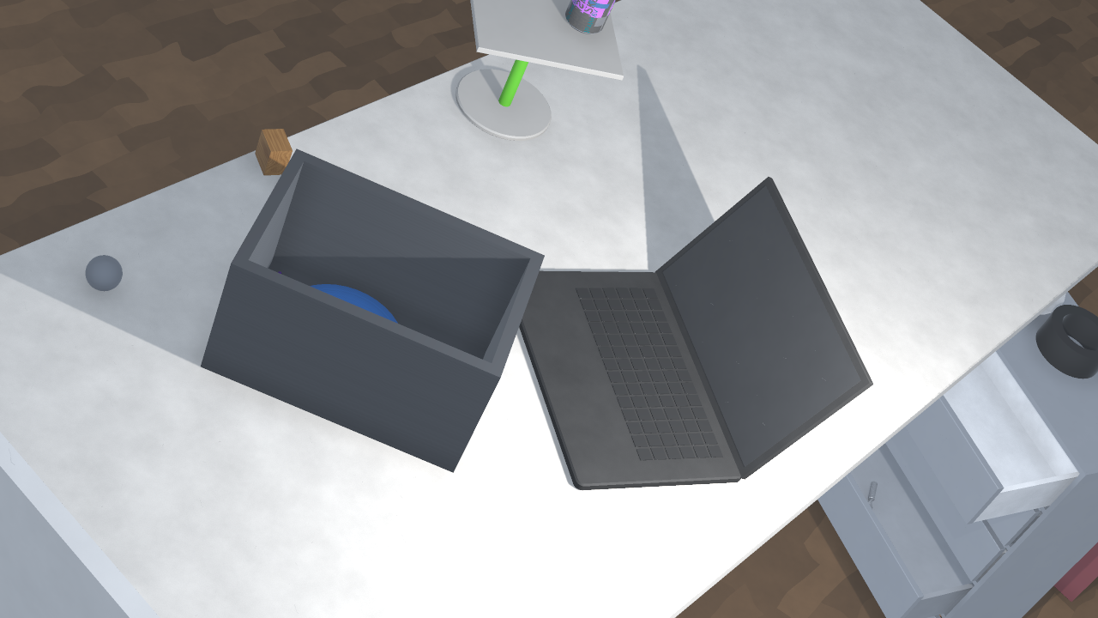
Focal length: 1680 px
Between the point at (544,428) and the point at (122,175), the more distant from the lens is the point at (122,175).
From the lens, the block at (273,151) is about 6.7 feet away.
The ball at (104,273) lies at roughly 6.0 feet from the camera.
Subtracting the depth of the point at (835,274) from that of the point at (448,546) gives -1.7 feet.
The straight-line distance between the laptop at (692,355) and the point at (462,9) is 5.8 feet.
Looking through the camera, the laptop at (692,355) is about 6.8 feet away.
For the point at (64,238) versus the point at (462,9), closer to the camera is the point at (64,238).
